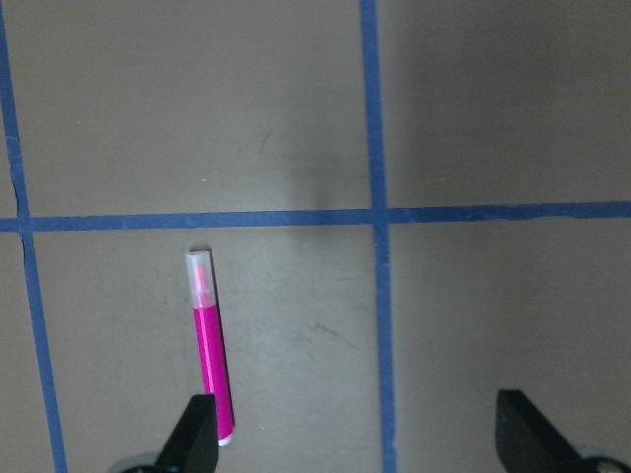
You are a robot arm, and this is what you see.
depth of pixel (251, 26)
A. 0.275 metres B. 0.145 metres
A.
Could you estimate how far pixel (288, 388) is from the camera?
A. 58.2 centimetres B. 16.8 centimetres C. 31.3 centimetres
C.
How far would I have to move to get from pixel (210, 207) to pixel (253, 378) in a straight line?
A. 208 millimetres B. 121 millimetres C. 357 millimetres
B.
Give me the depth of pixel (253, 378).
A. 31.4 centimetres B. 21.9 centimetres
A.
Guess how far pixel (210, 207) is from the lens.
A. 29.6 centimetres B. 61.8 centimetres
A.
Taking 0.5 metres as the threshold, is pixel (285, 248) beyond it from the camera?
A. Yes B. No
B.
